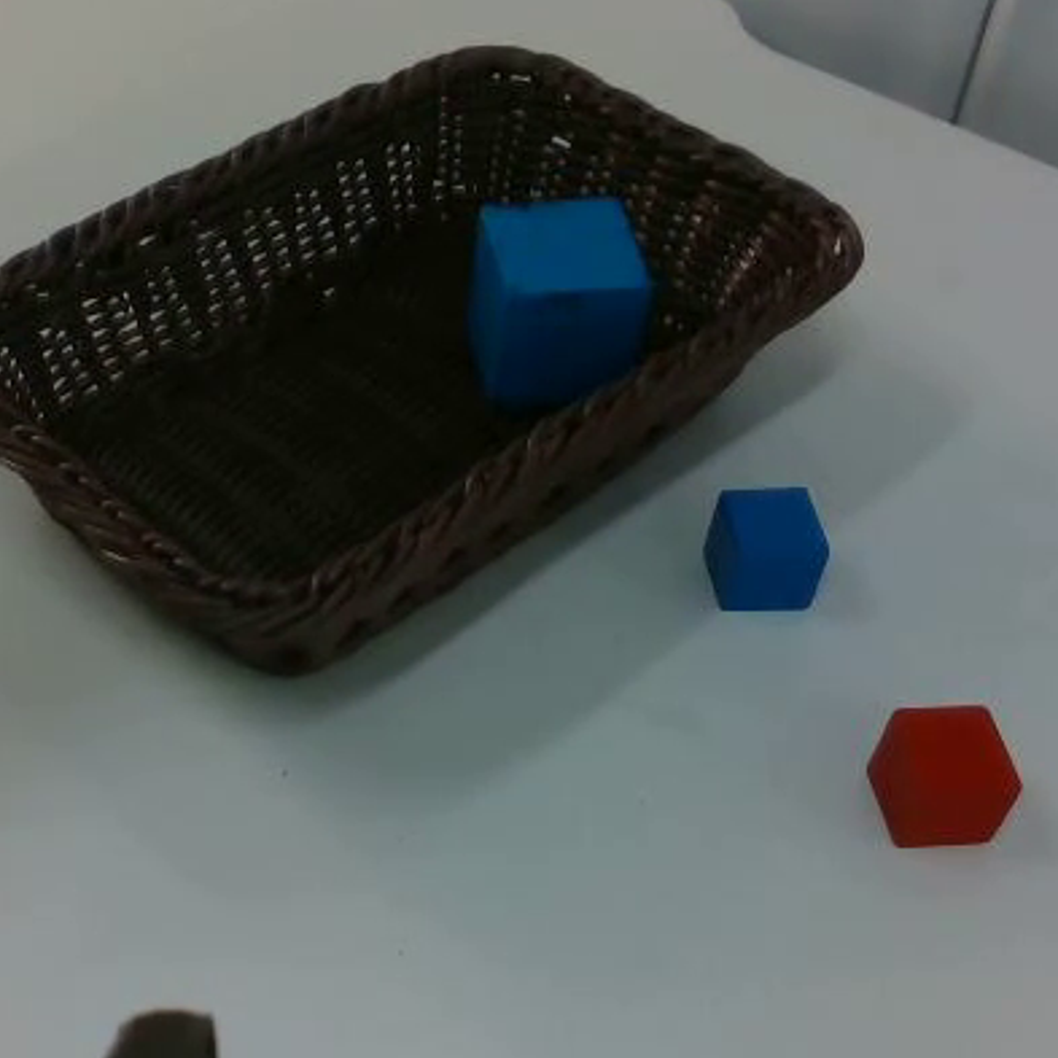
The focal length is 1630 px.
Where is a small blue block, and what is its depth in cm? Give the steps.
Position in the image: (765, 550)
Edges: (706, 549), (827, 549)
Span in pixels = 827 - 706 = 121 px
Physical span ≈ 3.9 cm
Distance from the camera = focal length × physical span / span in pixels = 1630 × 3.9 / 121 = 52.5 cm
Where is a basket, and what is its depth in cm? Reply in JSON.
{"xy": [222, 375], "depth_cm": 60.5}
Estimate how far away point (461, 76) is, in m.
0.641
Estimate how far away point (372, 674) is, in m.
0.524
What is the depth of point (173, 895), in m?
0.468
